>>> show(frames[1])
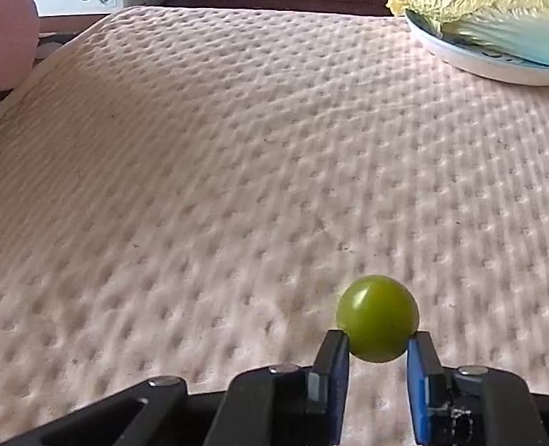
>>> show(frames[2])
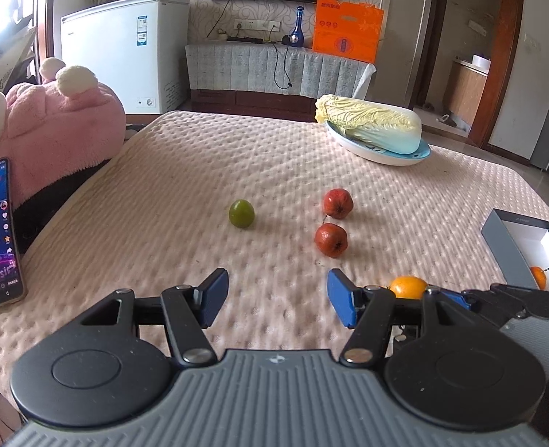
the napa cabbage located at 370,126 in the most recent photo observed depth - 42.3 centimetres
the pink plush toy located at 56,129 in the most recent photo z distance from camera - 23.8 centimetres
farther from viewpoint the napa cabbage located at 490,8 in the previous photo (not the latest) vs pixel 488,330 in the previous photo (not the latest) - the napa cabbage located at 490,8 in the previous photo (not the latest)
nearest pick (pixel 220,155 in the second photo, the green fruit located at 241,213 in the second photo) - the green fruit located at 241,213 in the second photo
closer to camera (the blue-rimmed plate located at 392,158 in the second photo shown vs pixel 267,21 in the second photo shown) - the blue-rimmed plate located at 392,158 in the second photo shown
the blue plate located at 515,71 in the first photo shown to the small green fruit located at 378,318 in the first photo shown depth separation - 24.5 centimetres
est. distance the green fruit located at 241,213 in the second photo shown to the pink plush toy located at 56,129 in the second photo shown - 25.7 centimetres
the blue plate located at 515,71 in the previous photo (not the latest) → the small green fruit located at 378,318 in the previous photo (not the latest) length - 33.1 centimetres
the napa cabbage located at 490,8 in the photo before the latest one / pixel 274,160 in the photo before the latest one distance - 25.4 centimetres
